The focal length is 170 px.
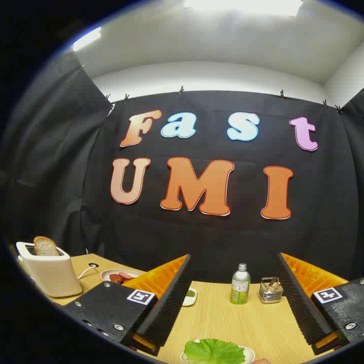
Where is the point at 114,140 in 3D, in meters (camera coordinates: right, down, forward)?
(-0.553, -0.363, 1.199)

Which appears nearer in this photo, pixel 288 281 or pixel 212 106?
pixel 288 281

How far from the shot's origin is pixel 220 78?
123.0 cm

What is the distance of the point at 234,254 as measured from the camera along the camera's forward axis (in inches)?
27.36

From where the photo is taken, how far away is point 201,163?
2.904ft

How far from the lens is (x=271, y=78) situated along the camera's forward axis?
3.630 feet

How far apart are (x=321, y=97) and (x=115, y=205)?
6.480 ft

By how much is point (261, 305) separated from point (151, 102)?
1557 millimetres

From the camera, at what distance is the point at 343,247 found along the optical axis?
1.561 feet

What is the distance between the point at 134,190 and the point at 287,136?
97.3 cm

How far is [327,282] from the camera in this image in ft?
0.179

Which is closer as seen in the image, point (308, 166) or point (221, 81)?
point (308, 166)

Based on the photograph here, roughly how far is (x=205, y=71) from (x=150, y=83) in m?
0.580

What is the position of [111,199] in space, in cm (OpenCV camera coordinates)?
(-48.6, 12.3, 104.8)

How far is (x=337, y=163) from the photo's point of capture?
0.602m

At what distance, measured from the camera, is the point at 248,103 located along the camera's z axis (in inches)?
36.30

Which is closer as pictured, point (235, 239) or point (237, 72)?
point (235, 239)
